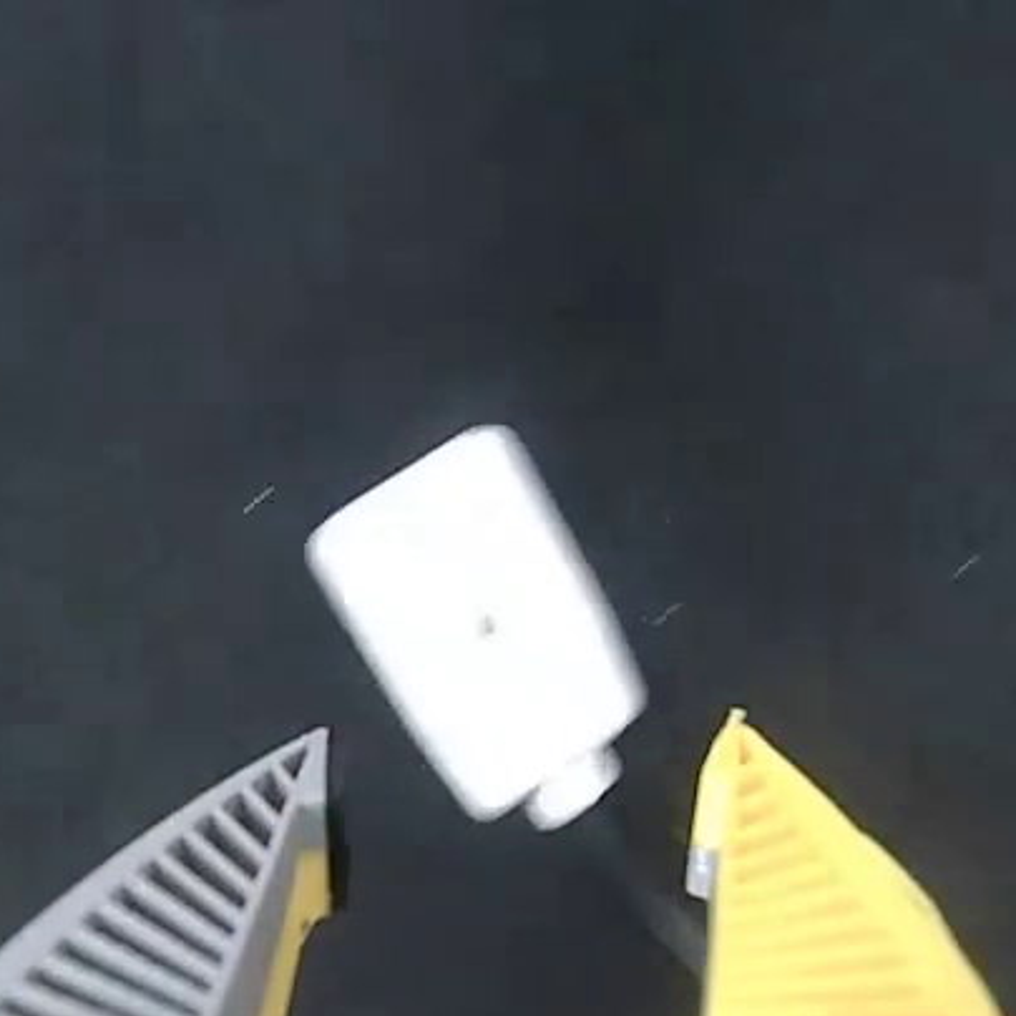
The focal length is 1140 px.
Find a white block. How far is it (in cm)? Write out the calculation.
Position in the image: (476, 614)
Opposite edges: (390, 703), (596, 578)
Span in the image = sqrt((596 - 390)**2 + (703 - 578)**2) = 241 px
True span ~ 3.9 cm
Distance from the camera = focal length * true span / span in the image = 1140 * 3.9 / 241 = 18.4 cm
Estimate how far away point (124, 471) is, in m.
0.19
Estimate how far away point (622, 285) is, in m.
0.19
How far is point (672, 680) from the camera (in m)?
0.19
